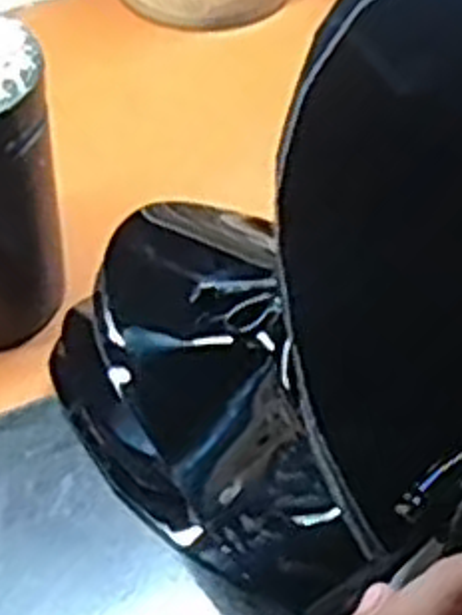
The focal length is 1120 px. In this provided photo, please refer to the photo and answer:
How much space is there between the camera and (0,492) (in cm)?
48.7

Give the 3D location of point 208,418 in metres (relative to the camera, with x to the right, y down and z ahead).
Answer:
(-0.010, 0.048, 0.479)

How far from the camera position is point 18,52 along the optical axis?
50.3 centimetres

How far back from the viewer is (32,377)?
1.833 feet

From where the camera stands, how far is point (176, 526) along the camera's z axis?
0.469 metres

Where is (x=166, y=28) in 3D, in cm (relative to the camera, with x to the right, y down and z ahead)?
(-4.6, -19.2, 78.5)

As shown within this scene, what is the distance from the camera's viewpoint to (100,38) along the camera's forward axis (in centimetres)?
77.4

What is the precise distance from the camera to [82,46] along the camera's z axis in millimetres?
769

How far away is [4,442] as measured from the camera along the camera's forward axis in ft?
1.654

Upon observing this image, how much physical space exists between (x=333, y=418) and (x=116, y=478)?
195mm

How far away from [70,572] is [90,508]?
1.27 inches

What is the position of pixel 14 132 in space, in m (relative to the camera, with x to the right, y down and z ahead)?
(-0.097, -0.078, 0.498)

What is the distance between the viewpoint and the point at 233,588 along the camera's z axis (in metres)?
0.455

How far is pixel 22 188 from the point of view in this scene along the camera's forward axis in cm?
52.0
